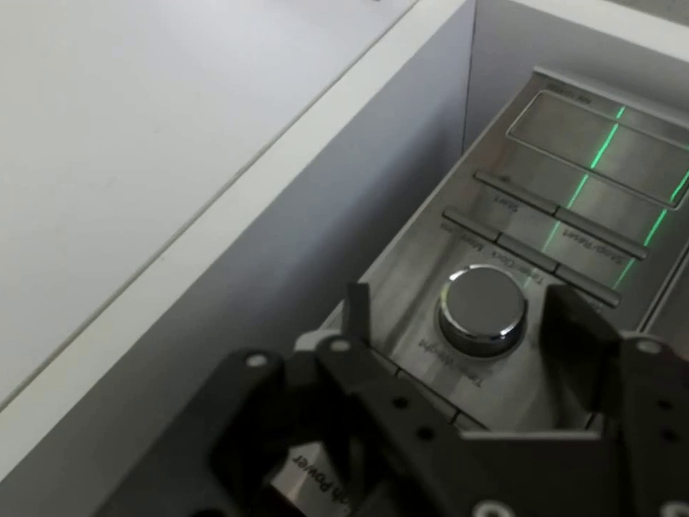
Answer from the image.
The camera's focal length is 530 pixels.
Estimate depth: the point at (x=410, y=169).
around 29 cm

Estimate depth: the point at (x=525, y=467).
around 9 cm

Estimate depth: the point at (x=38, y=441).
around 16 cm

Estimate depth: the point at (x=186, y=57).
around 25 cm

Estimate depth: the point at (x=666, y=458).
around 8 cm

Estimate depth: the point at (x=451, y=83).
around 27 cm

